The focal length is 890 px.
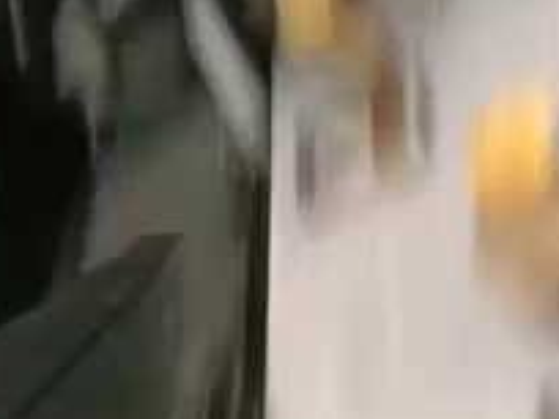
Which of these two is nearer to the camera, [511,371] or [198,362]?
[511,371]

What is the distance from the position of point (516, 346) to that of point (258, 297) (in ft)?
0.740

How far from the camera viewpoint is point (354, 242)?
0.618 m

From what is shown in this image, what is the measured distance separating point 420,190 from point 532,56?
0.118 meters

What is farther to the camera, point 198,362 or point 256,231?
point 256,231

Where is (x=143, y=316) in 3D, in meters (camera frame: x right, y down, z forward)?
(-0.013, 0.010, 0.091)

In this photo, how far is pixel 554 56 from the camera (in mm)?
570

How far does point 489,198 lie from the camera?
40.5cm

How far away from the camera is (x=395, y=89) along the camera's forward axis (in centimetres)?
65.1

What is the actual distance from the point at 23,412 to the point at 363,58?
65.6 cm

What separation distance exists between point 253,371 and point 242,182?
183mm

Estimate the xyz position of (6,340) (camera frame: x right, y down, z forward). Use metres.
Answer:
(-0.023, 0.011, 0.080)

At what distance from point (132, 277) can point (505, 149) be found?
13.47 inches

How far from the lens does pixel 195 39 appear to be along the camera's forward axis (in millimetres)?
936

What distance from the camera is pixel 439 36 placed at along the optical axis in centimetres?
66.3

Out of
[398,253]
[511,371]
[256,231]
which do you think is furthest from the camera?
[256,231]

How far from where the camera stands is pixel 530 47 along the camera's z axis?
23.21 inches

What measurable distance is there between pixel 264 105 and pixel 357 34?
117 millimetres

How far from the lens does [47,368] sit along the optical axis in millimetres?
74

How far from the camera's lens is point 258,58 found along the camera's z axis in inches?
32.99

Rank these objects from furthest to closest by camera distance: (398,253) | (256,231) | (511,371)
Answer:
(256,231) > (398,253) > (511,371)

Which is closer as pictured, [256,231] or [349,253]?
[349,253]

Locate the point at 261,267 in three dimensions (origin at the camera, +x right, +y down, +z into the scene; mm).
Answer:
(-12, 41, 676)
